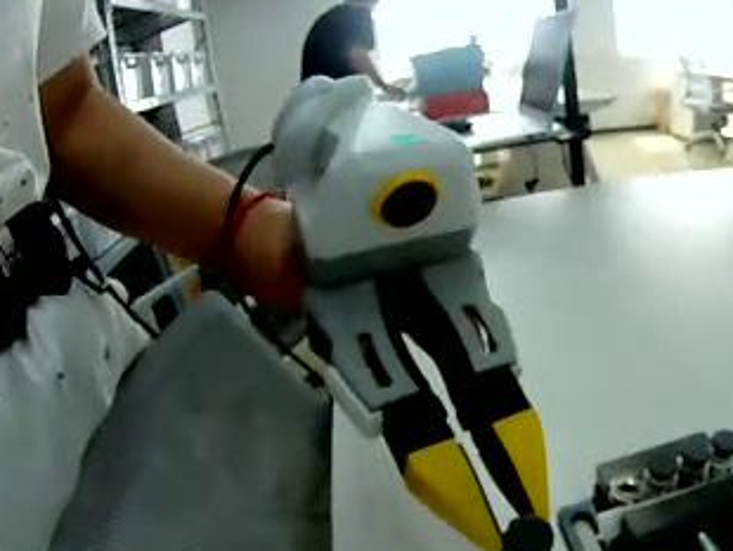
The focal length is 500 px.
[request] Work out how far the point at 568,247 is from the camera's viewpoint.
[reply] 652 mm, roughly.
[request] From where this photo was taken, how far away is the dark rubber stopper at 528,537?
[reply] Its depth is about 153 mm.
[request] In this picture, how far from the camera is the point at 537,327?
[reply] Looks like 497 mm.
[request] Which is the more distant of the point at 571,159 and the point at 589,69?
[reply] The point at 589,69 is the farther one.
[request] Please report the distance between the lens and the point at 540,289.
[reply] The point at 540,289 sits about 563 mm away.
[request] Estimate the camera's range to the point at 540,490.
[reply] Its depth is about 168 mm.
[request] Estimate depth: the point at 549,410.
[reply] I'd estimate 383 mm.
